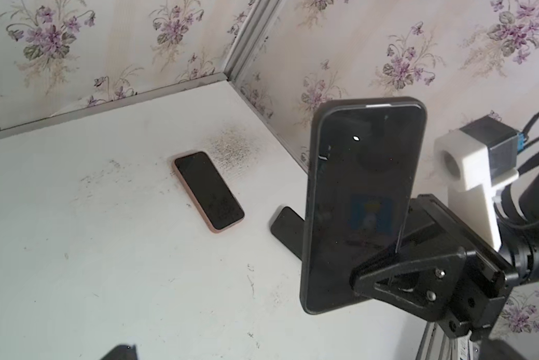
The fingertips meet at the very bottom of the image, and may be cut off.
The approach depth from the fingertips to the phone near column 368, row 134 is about 13.0cm.
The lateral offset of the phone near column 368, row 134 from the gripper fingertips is 3.3cm to the right.
